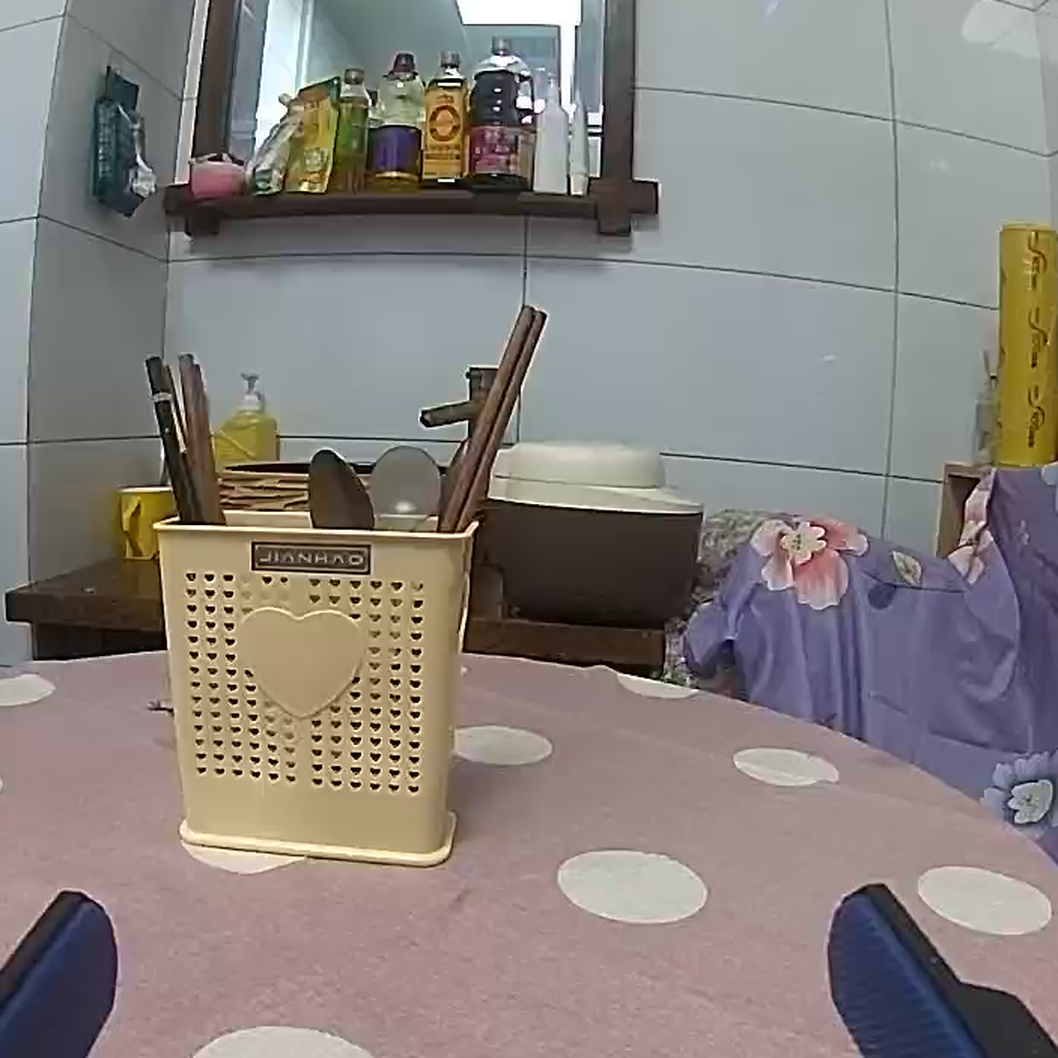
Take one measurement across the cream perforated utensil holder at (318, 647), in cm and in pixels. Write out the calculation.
True size ≈ 13.2 cm
Edge pixels: (171, 677), (455, 696)
Size in pixels = √((455 - 171)² + (696 - 677)²) = 285 px
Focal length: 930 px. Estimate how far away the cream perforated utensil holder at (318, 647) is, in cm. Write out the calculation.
Distance = focal length × true size / size in pixels = 930 × 13.2 / 285 = 43.1 cm
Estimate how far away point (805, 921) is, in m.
0.37
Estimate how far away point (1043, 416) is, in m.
1.09
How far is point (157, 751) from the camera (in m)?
0.55
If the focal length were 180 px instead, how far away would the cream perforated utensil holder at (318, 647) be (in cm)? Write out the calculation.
Distance = focal length × true size / size in pixels = 180 × 13.2 / 285 = 8.3 cm
